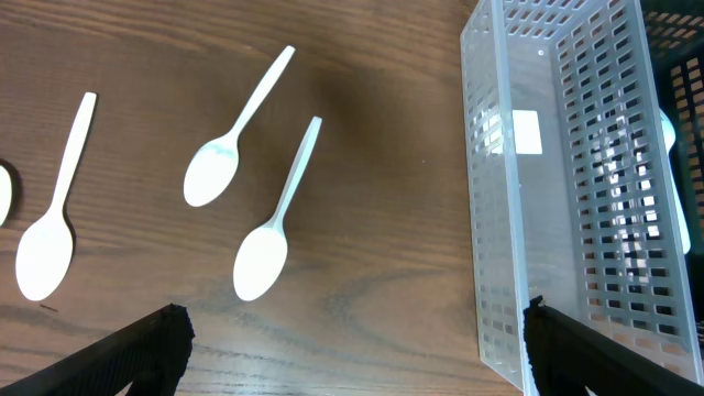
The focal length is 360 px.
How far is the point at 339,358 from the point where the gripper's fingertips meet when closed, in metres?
0.22

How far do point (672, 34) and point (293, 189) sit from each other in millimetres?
397

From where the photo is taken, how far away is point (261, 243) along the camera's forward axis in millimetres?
293

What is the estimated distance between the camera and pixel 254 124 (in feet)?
1.04

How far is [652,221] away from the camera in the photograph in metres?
0.27

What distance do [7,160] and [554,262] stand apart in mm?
476

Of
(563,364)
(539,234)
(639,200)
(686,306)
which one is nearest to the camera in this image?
(563,364)

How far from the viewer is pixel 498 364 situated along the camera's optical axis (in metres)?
0.28

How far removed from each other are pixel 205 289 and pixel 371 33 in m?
0.28

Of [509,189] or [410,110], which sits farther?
[410,110]

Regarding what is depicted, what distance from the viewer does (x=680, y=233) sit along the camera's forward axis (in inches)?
9.91

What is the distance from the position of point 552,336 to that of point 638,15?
32.5 centimetres

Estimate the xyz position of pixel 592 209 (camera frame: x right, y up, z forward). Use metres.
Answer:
(0.217, -0.010, 0.324)

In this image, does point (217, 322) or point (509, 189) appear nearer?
point (509, 189)

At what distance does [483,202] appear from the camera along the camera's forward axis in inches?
11.99

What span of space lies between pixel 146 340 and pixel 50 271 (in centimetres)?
26.8

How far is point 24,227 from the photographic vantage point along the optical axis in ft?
0.90

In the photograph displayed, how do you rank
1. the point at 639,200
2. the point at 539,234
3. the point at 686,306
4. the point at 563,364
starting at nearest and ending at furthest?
the point at 563,364 < the point at 686,306 < the point at 639,200 < the point at 539,234

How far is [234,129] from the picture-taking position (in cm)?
31.1

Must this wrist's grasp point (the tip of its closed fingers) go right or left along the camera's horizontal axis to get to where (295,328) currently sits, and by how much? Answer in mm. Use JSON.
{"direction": "left", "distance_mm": 48}

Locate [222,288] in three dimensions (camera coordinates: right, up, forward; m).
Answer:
(-0.107, -0.073, 0.287)

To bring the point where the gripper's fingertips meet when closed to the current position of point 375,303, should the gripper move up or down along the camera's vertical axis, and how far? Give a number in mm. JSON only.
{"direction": "down", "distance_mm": 55}

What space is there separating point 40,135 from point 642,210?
48.4 cm

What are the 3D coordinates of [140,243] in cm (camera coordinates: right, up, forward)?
(-17.2, -3.6, 28.4)

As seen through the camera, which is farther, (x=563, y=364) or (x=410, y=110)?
(x=410, y=110)

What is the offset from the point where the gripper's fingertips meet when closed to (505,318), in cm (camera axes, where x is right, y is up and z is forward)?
(11.3, -5.5, 16.9)

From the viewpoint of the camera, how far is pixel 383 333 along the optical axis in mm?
300
